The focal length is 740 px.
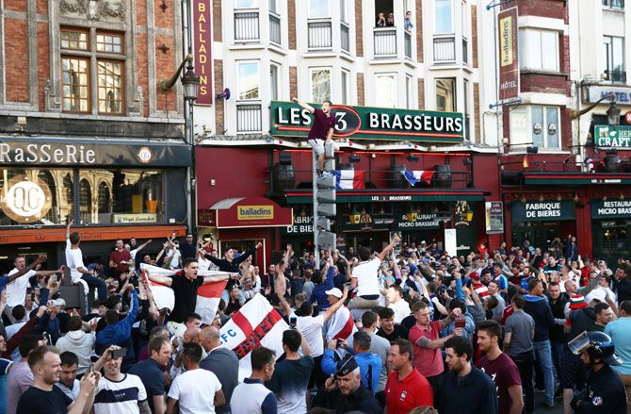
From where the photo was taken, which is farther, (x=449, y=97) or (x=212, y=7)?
(x=449, y=97)

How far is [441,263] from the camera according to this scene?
2050 cm

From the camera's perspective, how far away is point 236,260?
12.9m

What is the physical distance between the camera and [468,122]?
30.7m

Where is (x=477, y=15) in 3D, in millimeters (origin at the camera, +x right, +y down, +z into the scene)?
(6818, -8024, 31203)

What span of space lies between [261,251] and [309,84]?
6454 mm

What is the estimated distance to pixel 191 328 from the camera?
28.6 ft

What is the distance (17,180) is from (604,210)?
25.3m

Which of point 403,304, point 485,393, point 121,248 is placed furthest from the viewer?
point 121,248

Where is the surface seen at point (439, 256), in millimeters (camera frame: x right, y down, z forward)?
(4334, 1747, 26016)

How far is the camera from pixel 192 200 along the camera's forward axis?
2366 centimetres

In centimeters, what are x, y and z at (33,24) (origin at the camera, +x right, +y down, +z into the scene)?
(-791, -512, 2084)

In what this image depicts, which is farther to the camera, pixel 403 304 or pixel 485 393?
pixel 403 304

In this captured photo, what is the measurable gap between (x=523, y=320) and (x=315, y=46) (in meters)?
18.2

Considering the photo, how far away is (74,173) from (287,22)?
9.59 metres

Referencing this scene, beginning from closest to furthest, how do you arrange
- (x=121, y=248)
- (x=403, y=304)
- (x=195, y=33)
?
(x=403, y=304)
(x=121, y=248)
(x=195, y=33)

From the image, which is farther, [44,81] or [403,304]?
[44,81]

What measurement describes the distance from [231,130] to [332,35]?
17.9 feet

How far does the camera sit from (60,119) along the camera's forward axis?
69.6 ft

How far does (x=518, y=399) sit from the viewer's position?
7520mm

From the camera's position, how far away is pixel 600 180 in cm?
3238

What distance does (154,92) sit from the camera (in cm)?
2286

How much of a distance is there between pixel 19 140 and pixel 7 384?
14.0 meters
